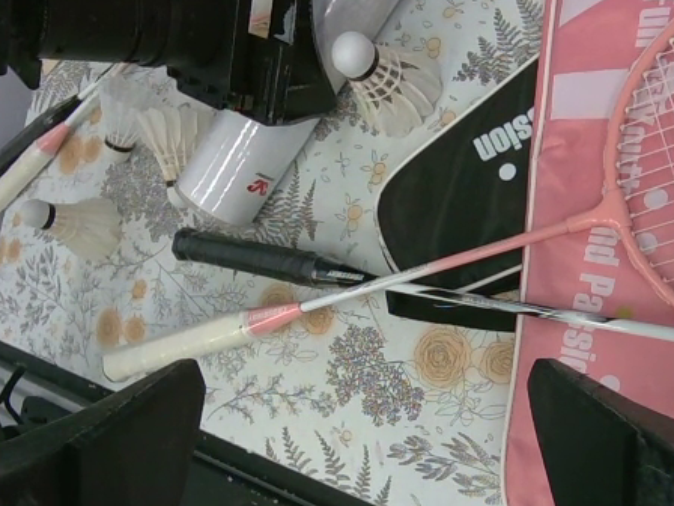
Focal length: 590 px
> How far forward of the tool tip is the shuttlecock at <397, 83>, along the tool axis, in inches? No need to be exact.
11 in
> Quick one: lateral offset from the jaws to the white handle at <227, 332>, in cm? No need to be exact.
left 10 cm
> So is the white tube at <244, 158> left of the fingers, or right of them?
left
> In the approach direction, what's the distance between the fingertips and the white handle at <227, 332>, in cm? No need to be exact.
18 cm
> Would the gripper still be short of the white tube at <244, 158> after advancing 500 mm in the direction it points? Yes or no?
no
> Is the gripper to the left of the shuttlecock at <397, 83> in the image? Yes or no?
yes
